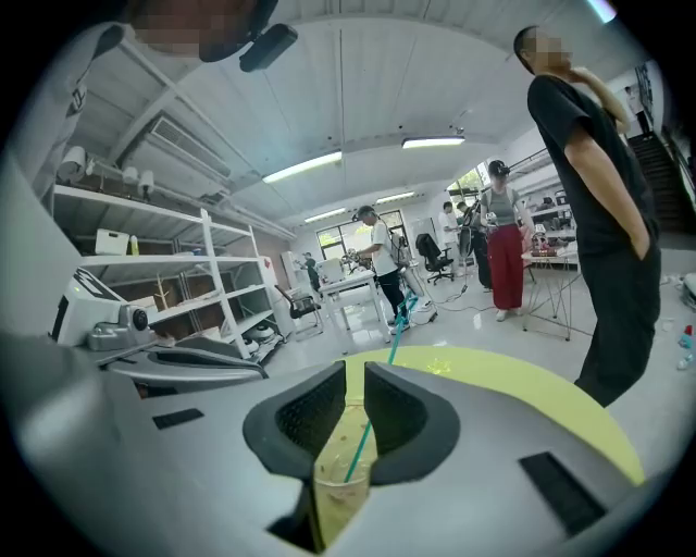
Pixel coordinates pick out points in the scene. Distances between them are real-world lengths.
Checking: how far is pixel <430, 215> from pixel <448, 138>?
About 3.23 metres.

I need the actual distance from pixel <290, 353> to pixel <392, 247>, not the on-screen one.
Close to 2.00 metres.

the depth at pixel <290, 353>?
Depth: 2.20 metres.

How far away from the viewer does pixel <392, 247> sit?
Looks like 1.76 metres.

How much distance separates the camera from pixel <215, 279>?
1.42 metres from the camera.

